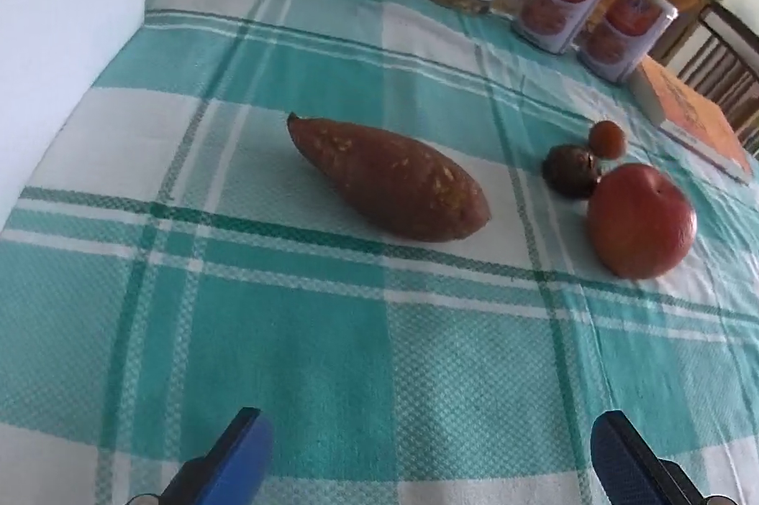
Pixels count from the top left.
Question: Considering only the large red-orange round fruit located at column 640, row 220 and the orange book, is the orange book in the background or the foreground?
Answer: the background

Question: To separate the sweet potato from the orange book by inserting the gripper between them, on which side of the orange book does it enter in the image, left or right?
Answer: left

Question: Suppose a light puff of air blows the sweet potato slightly toward the camera's left. Do the sweet potato and the orange book end up closer together or further apart?
Answer: further apart

